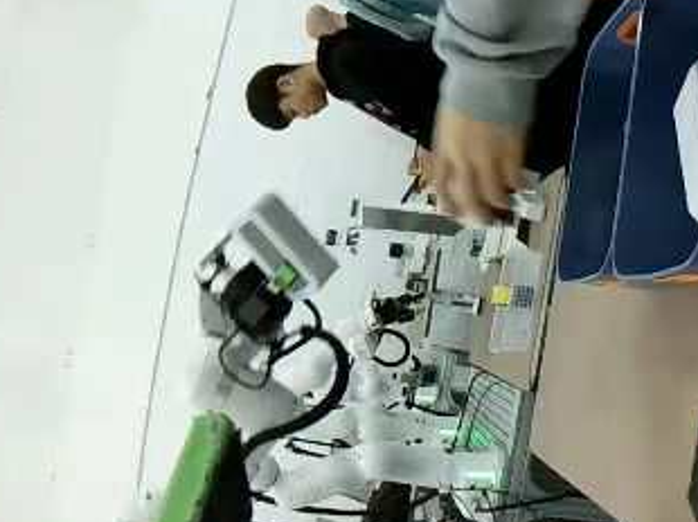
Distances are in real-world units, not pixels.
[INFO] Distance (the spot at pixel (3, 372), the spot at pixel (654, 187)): 4.701 m
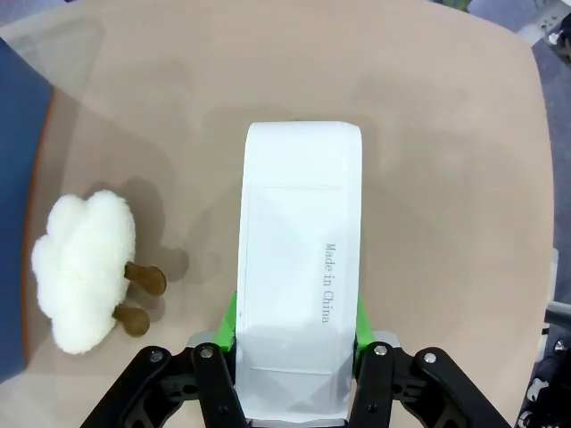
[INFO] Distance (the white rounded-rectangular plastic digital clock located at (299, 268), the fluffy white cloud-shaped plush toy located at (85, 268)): 0.125 m
